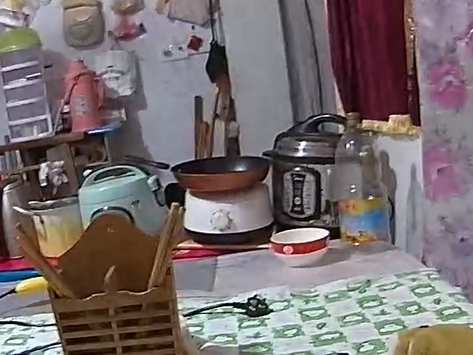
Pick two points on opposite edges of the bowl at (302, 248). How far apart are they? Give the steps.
Actual size ≈ 11.4 cm
Edge pixels: (270, 247), (326, 247)
Apparent size = 326 - 270 = 56 px
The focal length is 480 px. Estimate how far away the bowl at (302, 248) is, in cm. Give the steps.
Distance = focal length * actual size / apparent size = 480 * 11.4 / 56 = 97.7 cm
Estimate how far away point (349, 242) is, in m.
0.958
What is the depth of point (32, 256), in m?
0.510
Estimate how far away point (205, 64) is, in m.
2.551
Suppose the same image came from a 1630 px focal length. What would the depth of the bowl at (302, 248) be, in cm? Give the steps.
Distance = focal length * actual size / apparent size = 1630 * 11.4 / 56 = 331.8 cm
